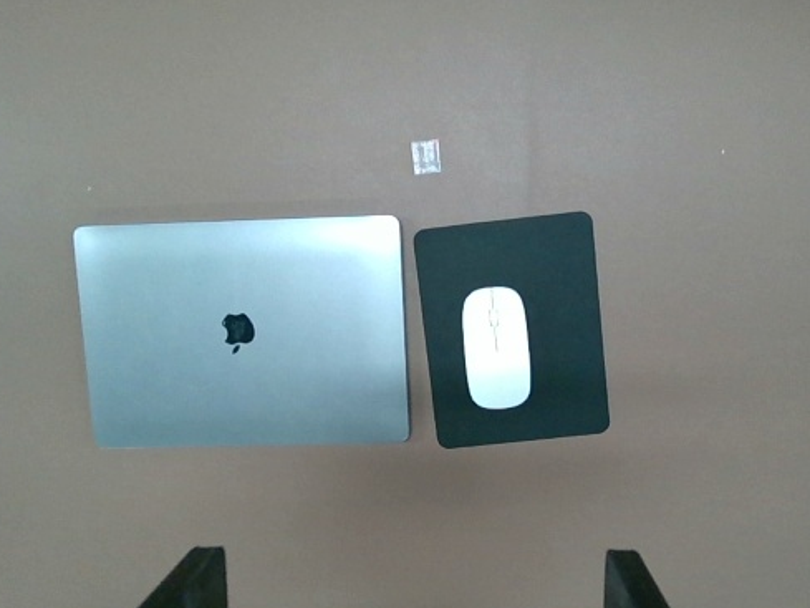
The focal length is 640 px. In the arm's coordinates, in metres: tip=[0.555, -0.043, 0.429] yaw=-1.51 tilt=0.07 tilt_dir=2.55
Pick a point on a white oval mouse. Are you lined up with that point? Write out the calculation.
White oval mouse: pixel (494, 310)
Where the gripper would land: (467, 320)
Offset right in the picture ≈ 0.025 m
Offset up in the picture ≈ 0.009 m
Picture right, in the arm's axes = (cos(yaw), sin(yaw)) = (cos(-1.51), sin(-1.51)) = (0.061, -0.998)
Picture up, in the arm's axes = (-sin(yaw), cos(yaw)) = (0.998, 0.061)
Move = offset right × picture right + offset up × picture up = 0.025 × (0.061, -0.998) + 0.009 × (0.998, 0.061) = (0.011, -0.024) m
Target = tip + move = (0.555, -0.043) + (0.011, -0.024) = (0.566, -0.067) m
Length of the move = √(0.011² + (-0.024)²) = 0.026 m
Lined up (within 0.02 m)? 0.026 ≥ 0.02, so no
